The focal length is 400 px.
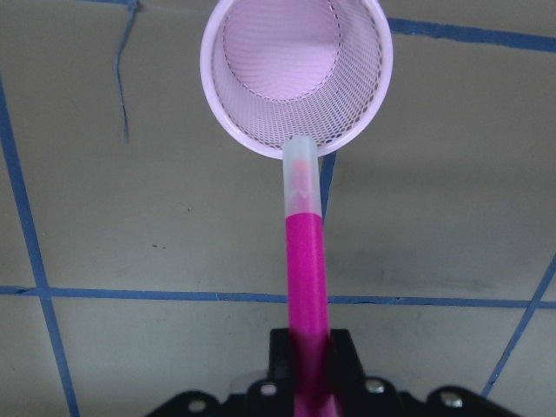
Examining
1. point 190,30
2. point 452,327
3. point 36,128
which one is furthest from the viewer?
point 452,327

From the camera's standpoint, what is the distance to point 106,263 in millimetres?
355

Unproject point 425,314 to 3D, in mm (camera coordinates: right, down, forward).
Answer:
(149, 109, 414)

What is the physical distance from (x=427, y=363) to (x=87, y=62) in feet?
1.444

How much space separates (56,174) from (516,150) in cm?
36.6

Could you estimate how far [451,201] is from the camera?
348mm

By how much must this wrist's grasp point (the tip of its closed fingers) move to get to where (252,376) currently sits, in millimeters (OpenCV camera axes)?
(-41, 123, 274)

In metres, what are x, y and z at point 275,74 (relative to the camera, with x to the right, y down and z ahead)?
(-0.003, -0.091, 0.275)

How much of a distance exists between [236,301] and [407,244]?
16.8 cm

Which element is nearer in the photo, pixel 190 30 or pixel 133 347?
pixel 190 30

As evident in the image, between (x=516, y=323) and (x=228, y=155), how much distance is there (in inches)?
13.97

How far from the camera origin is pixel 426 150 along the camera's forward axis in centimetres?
32.2

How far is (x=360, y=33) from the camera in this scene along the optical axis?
212 mm

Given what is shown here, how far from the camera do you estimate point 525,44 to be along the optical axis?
287 millimetres

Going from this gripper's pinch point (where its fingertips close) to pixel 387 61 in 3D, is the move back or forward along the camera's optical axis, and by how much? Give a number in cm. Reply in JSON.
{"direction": "forward", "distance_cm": 3.1}

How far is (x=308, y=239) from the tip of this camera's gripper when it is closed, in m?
0.045

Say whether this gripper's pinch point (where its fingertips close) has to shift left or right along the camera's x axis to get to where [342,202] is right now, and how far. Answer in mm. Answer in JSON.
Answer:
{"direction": "right", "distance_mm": 41}

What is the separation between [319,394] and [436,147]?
24.1cm

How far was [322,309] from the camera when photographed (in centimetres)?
15.3

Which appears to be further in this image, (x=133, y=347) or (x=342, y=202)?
(x=133, y=347)

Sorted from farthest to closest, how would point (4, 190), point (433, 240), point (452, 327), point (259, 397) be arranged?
point (452, 327) → point (433, 240) → point (4, 190) → point (259, 397)

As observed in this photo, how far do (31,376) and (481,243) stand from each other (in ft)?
1.541

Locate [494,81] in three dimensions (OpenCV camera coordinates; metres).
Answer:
(0.159, -0.094, 0.298)

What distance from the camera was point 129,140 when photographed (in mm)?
301

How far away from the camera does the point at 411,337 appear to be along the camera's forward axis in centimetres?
42.9

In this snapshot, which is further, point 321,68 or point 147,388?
point 147,388

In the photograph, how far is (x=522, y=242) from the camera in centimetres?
37.6
